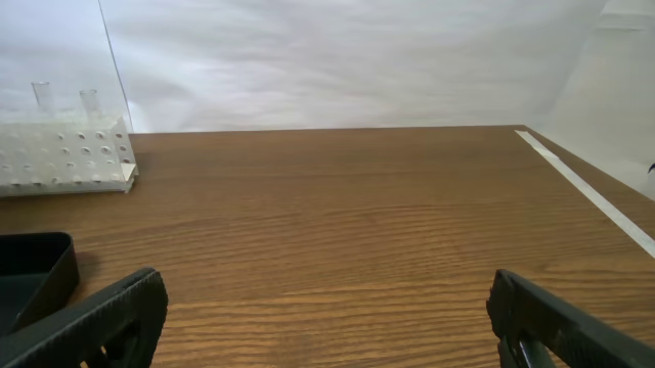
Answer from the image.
The gripper needs to line up with the rack located at column 62, row 158; what side-to-side move does that take? Reply in plain English.
=> Approximately 13.1 in left.
Report the distance the rack located at column 62, row 158 lies ahead of the fingertips along the gripper's heading. Reply in plain English.
=> Close to 10.2 in.
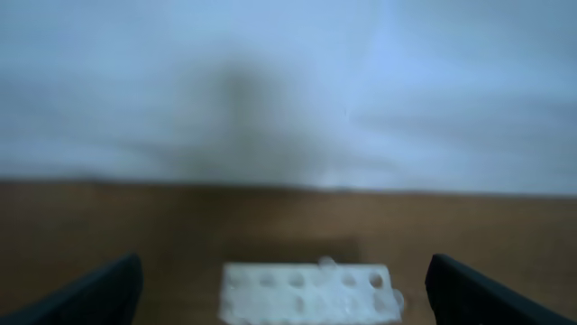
The gripper needs to line up with the rack located at column 306, row 293; what side-to-side move does that take? Reply in plain English.
=> Approximately 0.8 in right.
Report the distance the rack located at column 306, row 293 lies ahead of the fingertips along the gripper's heading. Reply in plain English.
=> Close to 5.6 in.
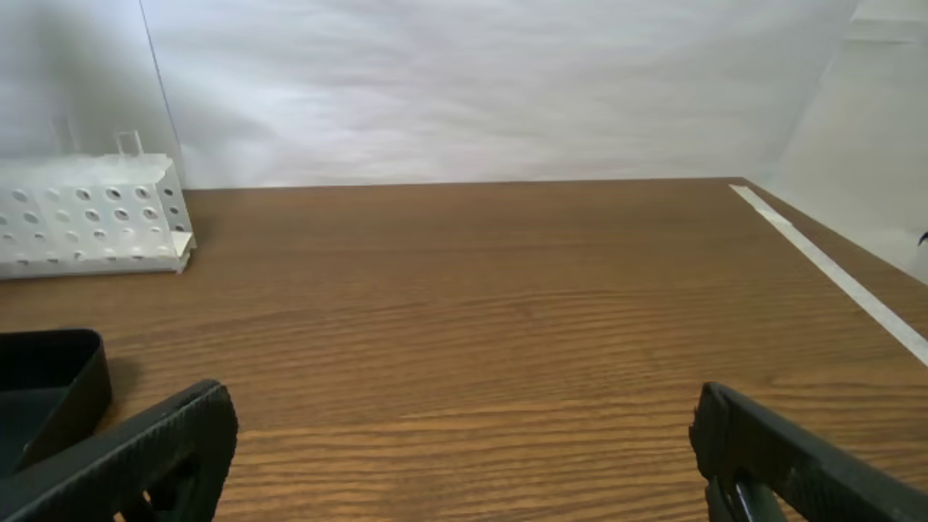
The gripper needs to line up with the rack located at column 87, row 218; what side-to-side move does that take? Reply in plain English.
=> Approximately 13.1 in left.
Report the distance the rack located at column 87, row 218 lies ahead of the fingertips along the gripper's heading. Reply in plain English.
=> Close to 10.2 in.
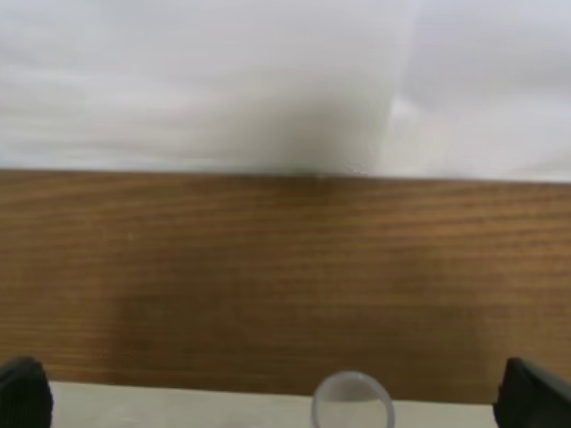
The gripper needs to line up with the rack located at column 187, row 421; what side-to-side move does that take? Reply in plain English.
=> Approximately 1.7 in left.
Report the distance the rack located at column 187, row 421 lies ahead of the fingertips along the gripper's heading. Reply in plain English.
=> Close to 2.6 in.
